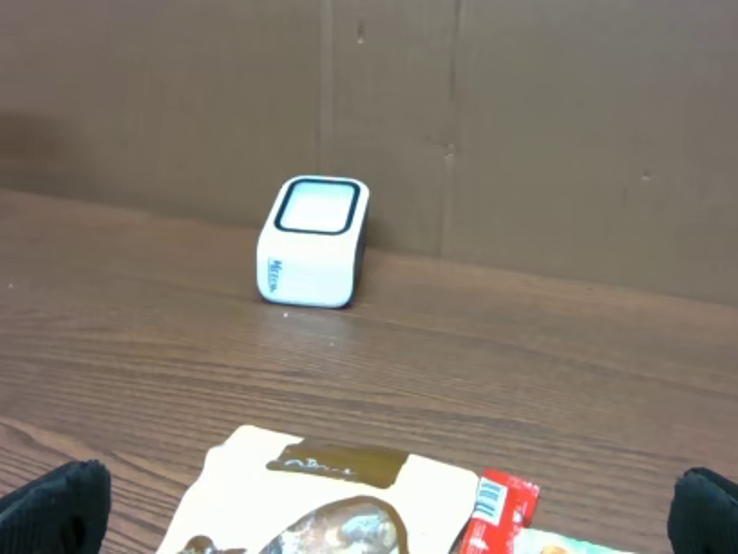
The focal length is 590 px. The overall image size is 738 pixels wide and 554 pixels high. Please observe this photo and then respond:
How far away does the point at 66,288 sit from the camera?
22.26 inches

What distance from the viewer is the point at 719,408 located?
40.6cm

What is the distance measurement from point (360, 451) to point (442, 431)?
0.204 ft

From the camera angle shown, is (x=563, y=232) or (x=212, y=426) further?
(x=563, y=232)

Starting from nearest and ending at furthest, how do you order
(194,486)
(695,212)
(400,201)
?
(194,486) < (695,212) < (400,201)

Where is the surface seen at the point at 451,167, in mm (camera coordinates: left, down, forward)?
(-86, -113, 605)

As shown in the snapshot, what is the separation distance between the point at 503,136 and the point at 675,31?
0.557 feet

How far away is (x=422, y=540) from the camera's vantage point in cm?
28.6

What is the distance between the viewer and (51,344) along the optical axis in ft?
1.558

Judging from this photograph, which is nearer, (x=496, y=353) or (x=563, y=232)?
(x=496, y=353)

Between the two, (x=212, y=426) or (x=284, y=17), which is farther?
(x=284, y=17)

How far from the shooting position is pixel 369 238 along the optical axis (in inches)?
26.47

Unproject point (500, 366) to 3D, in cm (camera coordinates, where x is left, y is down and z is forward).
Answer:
(-10.2, 6.9, 45.1)

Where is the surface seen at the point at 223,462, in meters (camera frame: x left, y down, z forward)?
(0.081, 0.104, 0.331)

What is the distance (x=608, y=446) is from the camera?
37.0cm

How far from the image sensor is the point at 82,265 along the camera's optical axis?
0.614m

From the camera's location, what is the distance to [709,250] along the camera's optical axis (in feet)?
1.764

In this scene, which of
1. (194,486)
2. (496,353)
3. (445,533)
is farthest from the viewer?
(496,353)

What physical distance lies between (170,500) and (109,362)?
16.3 centimetres

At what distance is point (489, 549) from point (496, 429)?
104mm

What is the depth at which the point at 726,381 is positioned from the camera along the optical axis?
1.430ft

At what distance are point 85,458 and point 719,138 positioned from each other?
0.550 metres

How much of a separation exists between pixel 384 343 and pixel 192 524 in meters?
0.221
